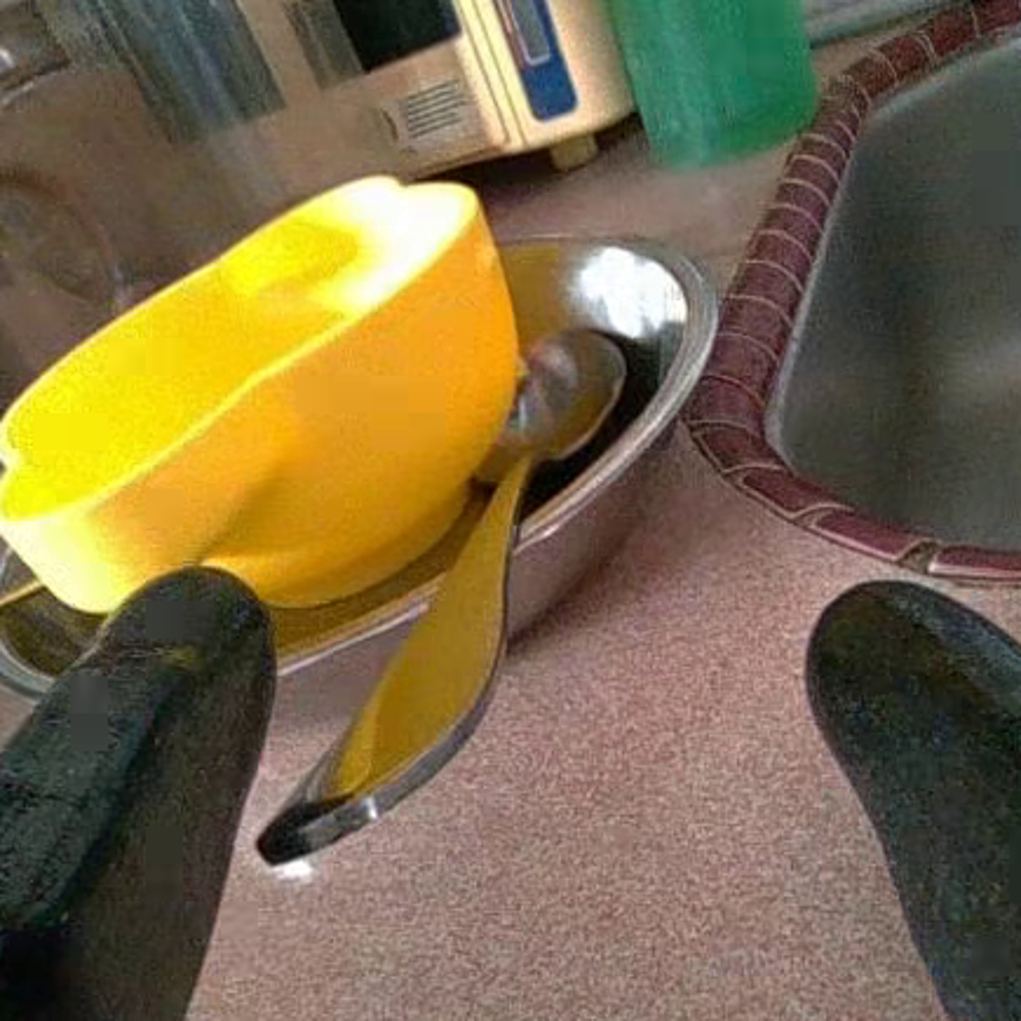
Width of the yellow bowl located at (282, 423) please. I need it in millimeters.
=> About 96 millimeters.
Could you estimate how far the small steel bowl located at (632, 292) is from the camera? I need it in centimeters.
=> About 20.1 centimeters.
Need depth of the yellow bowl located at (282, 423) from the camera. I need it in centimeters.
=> About 15.0 centimeters.
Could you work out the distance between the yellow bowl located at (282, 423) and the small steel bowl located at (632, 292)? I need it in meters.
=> About 0.089 meters.
